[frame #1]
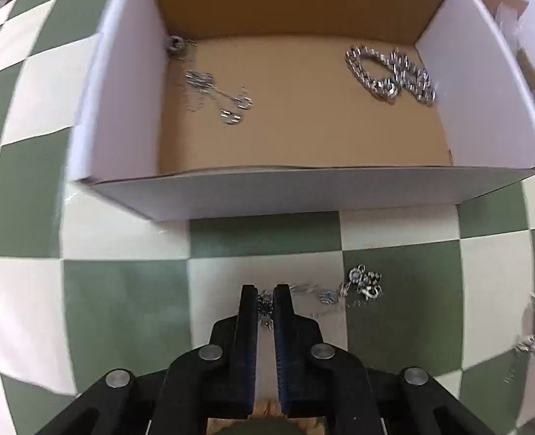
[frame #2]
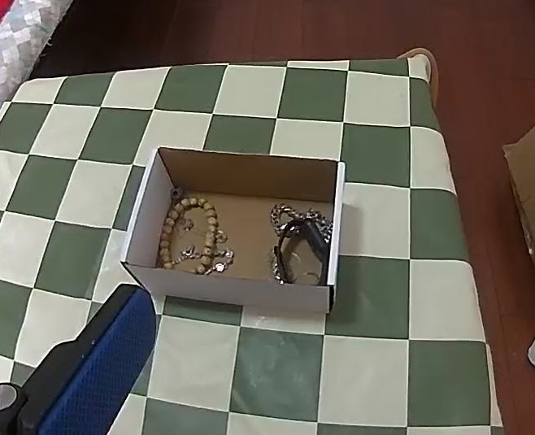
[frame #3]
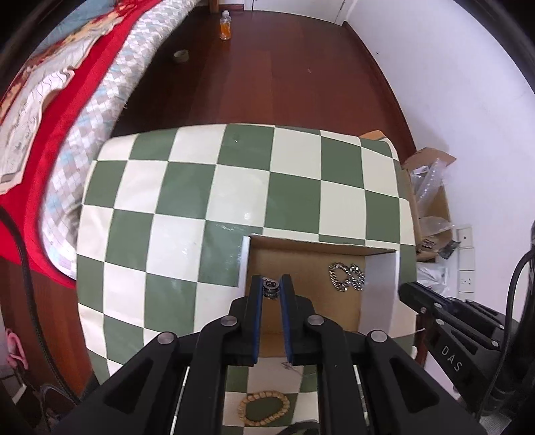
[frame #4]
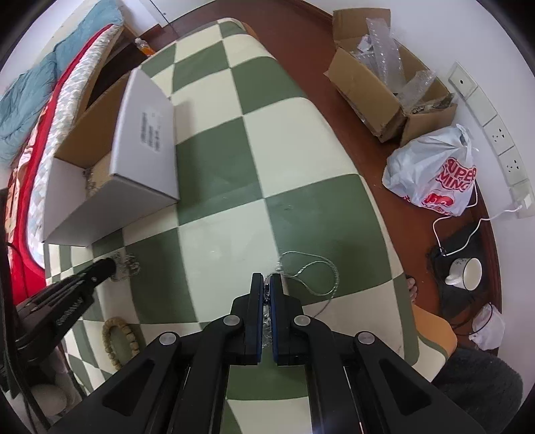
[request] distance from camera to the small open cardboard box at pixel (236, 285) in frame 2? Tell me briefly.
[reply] Roughly 16.4 in.
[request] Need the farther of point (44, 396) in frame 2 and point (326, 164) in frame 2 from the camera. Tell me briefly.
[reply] I'd go with point (326, 164) in frame 2.
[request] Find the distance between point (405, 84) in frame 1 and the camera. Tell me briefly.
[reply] That's 6.5 in.
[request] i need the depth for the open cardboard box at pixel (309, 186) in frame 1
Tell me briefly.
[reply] Maybe 4.2 in.
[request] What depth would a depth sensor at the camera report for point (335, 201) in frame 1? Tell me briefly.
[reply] The camera is 5.2 in from point (335, 201) in frame 1.
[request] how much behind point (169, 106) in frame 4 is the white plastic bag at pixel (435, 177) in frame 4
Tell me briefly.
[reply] 7.8 in.
